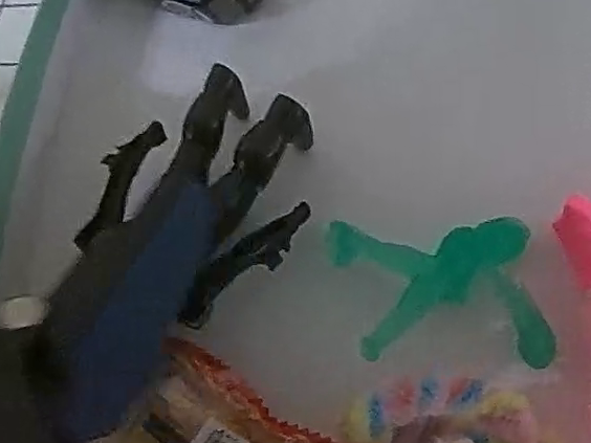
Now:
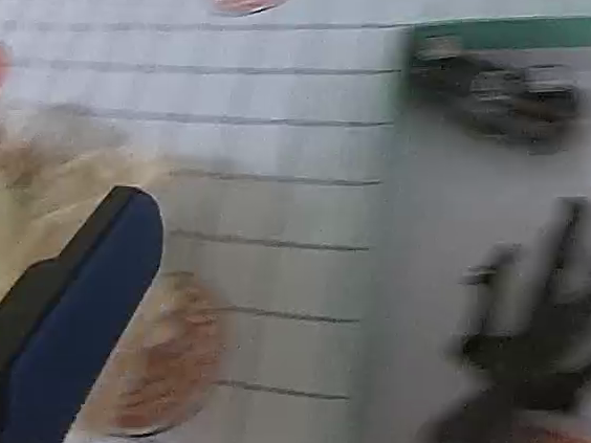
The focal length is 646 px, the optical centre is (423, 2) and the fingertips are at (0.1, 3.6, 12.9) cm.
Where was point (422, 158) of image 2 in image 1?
[99, 35]
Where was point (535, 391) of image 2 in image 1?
[147, 291]
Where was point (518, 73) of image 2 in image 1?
out of view
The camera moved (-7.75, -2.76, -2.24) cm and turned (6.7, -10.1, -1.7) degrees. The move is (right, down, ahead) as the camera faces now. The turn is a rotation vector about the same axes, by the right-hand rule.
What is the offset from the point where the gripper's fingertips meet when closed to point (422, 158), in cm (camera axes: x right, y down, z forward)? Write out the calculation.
Same point in image 1: (99, 35)
Lens distortion: too large to triangulate
Depth ≈ 25.0 cm
Right of the camera ≈ 0.0 cm
Down from the camera ≈ 6.2 cm
From the fingertips = (right, down, depth) − fingertips = (0.0, 6.2, 25.0) − (0.1, 3.6, 12.9) = (-0.1, 2.6, 12.1) cm
Between the fingers? no
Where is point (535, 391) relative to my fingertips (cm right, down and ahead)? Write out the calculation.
Same point in image 1: (147, 291)
Lens distortion: too large to triangulate
Depth ≈ 15.9 cm
Right of the camera ≈ 3.2 cm
Down from the camera ≈ 11.1 cm
From the fingertips = (right, down, depth) − fingertips = (3.2, 11.1, 15.9) − (0.1, 3.6, 12.9) = (3.1, 7.5, 3.0) cm
Between the fingers? no
